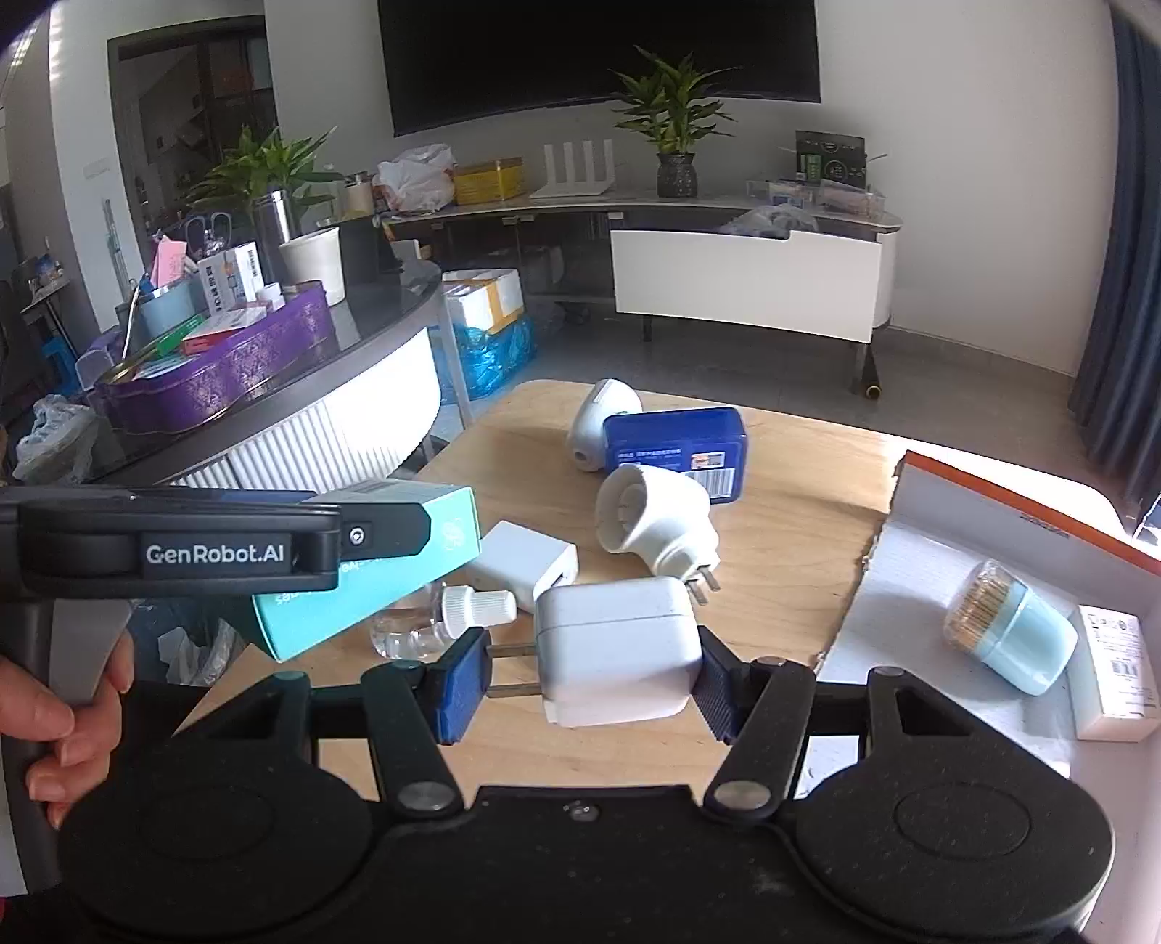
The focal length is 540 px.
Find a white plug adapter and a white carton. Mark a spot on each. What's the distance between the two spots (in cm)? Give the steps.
White plug adapter: at (610, 398), depth ~ 37.9 cm
White carton: at (231, 279), depth ~ 52.7 cm
Difference across the image ~ 50.5 cm
Depth difference = 52.7 - 37.9 = 14.8 cm
Distance = sqrt(difference across the image**2 + depth difference**2) = sqrt(50.5**2 + 14.8**2) = 52.6 cm
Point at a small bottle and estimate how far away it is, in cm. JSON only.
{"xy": [421, 624], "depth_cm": 26.2}
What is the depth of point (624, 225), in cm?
118.3
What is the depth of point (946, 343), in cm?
132.0
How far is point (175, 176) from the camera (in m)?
3.03
